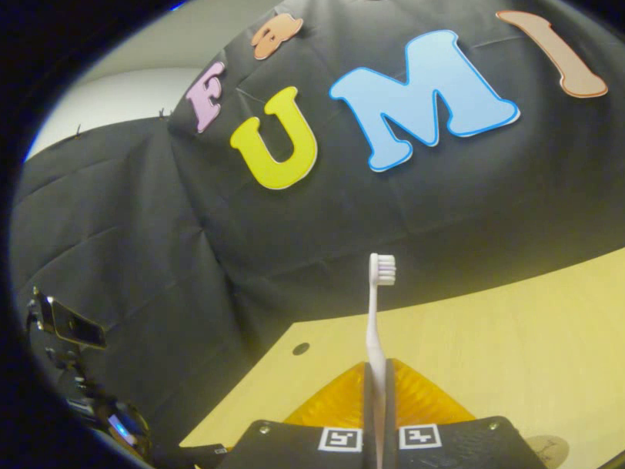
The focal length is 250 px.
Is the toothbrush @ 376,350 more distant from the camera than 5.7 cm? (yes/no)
yes
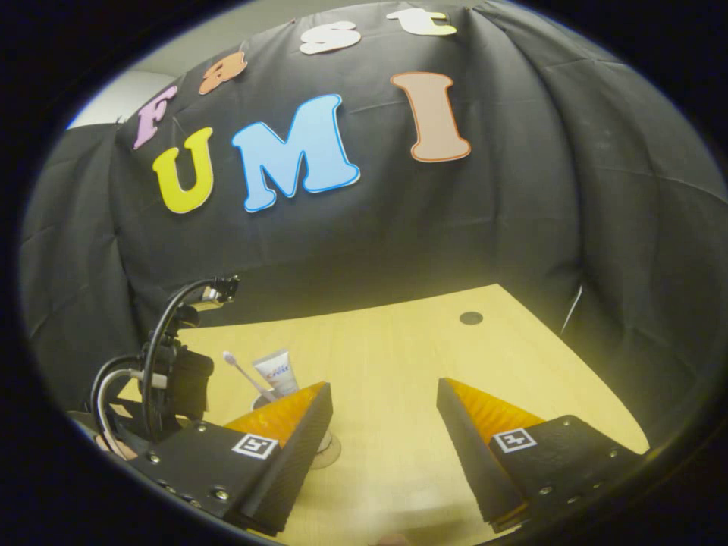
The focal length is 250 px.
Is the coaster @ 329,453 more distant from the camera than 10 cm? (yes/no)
yes
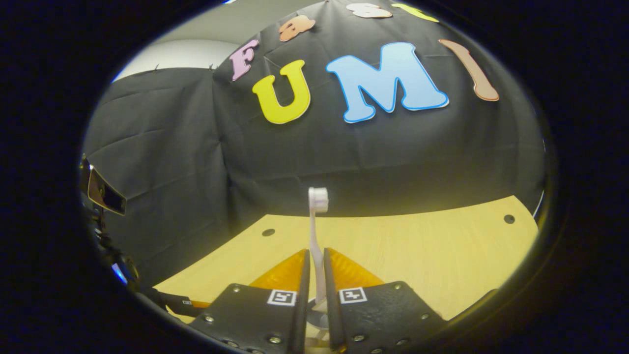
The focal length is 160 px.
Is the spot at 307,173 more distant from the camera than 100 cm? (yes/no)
no
